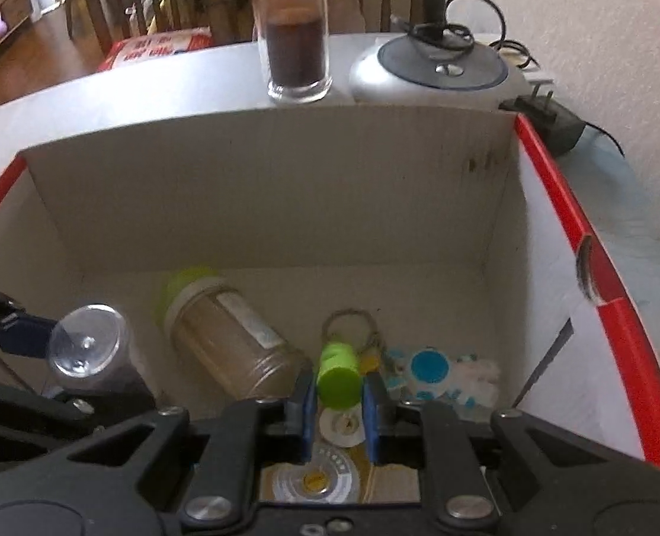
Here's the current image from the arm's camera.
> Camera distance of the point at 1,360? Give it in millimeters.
181 millimeters.
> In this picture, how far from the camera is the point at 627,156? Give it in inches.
15 inches.
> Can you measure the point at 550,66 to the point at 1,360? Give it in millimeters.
658 millimeters.
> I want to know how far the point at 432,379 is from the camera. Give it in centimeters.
20 centimeters.
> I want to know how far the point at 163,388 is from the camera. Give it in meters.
0.22 meters.
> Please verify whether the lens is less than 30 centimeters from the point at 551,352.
Yes.
